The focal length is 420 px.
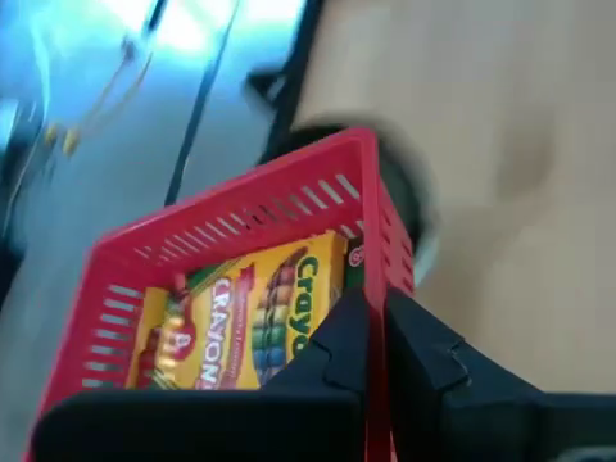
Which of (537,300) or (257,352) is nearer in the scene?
(257,352)

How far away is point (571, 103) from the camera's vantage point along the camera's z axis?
35.8 cm

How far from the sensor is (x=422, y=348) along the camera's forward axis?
0.230 ft

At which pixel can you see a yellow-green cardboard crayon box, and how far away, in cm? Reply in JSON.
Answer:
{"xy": [244, 320], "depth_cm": 16.8}

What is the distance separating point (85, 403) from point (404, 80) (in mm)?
479

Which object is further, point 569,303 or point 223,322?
point 569,303

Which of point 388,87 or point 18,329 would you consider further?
point 18,329

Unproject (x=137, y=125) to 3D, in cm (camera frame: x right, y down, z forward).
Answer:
(-91.9, -57.4, 230.8)

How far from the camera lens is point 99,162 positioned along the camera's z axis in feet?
7.804

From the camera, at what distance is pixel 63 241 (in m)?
2.289

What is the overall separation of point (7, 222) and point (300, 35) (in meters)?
2.830

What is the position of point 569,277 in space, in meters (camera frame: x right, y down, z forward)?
(0.208, 0.037, 0.316)

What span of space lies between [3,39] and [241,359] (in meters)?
4.687

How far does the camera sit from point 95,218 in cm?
220.6

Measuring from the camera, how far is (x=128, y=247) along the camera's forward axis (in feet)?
0.656

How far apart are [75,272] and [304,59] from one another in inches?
79.60

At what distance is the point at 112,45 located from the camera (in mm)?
2733

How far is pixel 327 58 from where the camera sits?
53.0 centimetres
